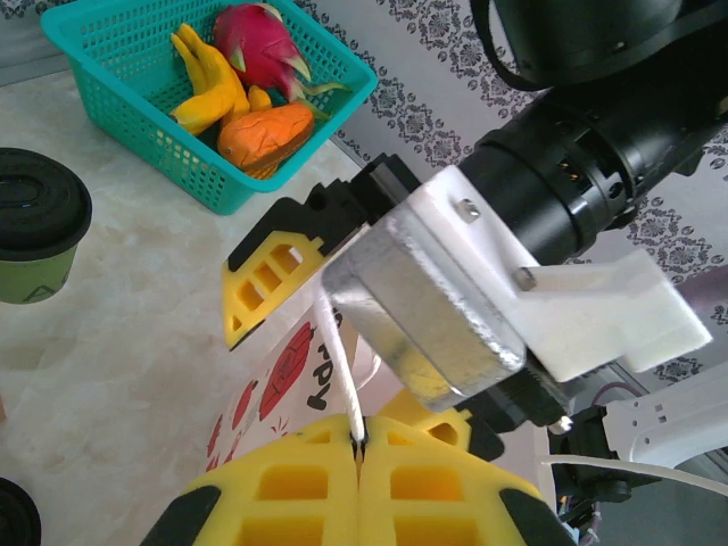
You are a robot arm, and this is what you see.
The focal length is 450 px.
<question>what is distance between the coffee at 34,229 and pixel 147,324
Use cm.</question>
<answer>14.9 centimeters.</answer>
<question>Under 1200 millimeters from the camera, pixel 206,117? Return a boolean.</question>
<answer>True</answer>
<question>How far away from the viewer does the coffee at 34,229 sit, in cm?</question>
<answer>28.8 centimeters.</answer>
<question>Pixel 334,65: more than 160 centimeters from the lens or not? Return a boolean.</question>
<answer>False</answer>
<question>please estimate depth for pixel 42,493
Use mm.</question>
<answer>318 millimeters.</answer>
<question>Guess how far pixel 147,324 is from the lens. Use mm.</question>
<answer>416 millimeters.</answer>
